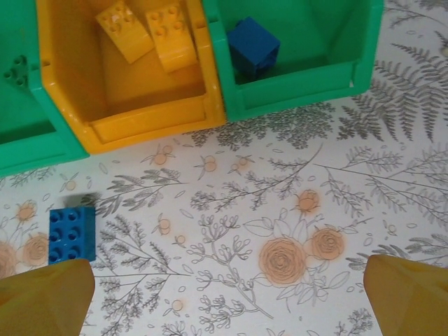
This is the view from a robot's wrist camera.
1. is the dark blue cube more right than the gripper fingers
Yes
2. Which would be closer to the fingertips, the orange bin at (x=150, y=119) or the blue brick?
orange bin
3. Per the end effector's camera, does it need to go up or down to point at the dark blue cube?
up
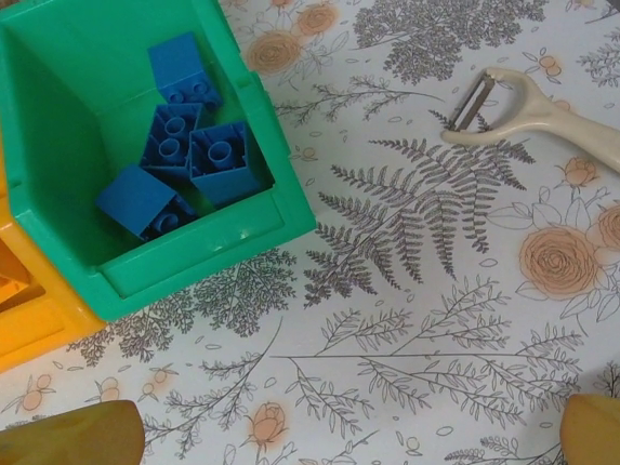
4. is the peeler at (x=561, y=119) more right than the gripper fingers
Yes
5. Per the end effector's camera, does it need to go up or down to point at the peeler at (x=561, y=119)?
up
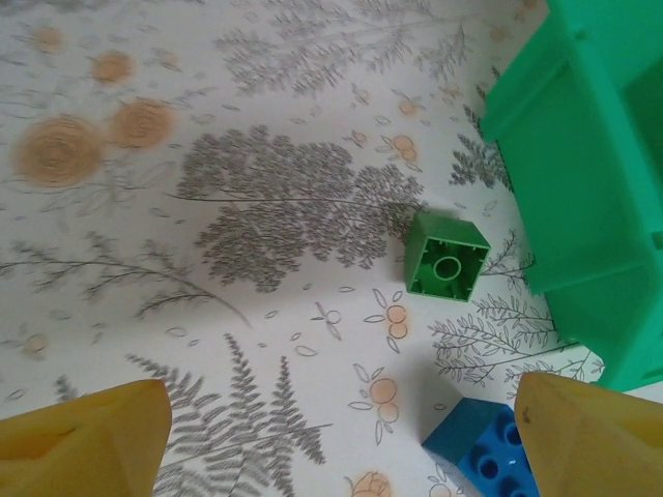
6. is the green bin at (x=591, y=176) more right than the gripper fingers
Yes
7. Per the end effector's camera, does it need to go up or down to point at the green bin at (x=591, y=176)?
up
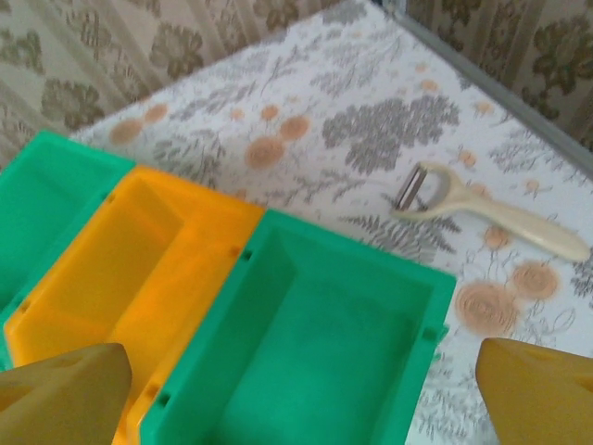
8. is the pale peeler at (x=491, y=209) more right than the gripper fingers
Yes
